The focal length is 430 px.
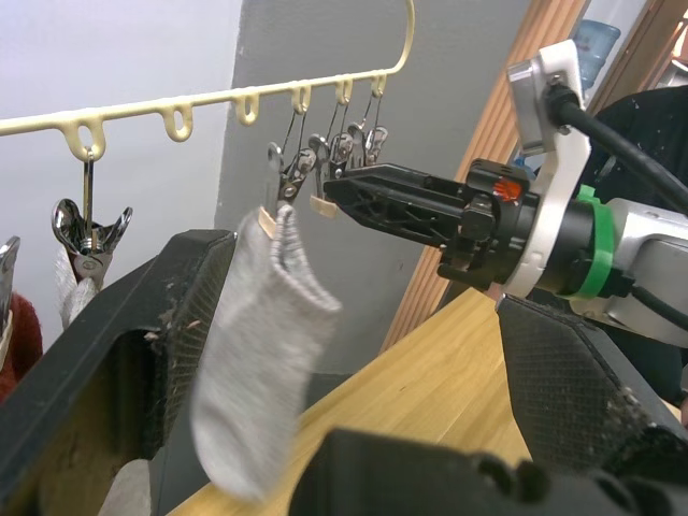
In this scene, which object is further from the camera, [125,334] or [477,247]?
[477,247]

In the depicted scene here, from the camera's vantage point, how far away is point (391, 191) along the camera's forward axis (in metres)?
0.206

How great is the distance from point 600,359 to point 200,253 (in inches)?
2.88

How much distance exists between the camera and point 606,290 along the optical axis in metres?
0.196

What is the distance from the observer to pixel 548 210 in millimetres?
191

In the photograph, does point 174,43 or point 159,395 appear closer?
point 159,395

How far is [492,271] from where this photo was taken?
20.7cm

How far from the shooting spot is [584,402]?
7.3 centimetres

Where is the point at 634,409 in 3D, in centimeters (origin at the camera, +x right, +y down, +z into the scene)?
(4.4, 2.3, 6.4)

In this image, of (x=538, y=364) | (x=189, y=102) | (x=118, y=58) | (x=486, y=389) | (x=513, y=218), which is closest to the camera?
(x=538, y=364)

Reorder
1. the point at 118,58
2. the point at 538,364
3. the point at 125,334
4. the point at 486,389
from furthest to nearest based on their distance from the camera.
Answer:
the point at 118,58
the point at 486,389
the point at 538,364
the point at 125,334

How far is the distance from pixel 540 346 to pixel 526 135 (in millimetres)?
128

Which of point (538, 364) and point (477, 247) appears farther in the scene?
point (477, 247)

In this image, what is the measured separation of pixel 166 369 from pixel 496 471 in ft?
0.159

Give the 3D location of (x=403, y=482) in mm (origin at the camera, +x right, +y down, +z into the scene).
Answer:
(7, 25, 47)

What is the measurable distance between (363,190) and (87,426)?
167 mm

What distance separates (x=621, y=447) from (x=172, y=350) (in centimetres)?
7.0

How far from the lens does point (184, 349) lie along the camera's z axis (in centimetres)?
7.1

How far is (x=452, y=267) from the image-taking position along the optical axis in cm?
21.1

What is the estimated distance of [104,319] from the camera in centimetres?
6.4

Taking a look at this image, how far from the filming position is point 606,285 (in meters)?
0.195

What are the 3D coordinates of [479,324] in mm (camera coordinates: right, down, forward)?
(168, 79, 517)

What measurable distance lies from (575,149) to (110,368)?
19.2 cm
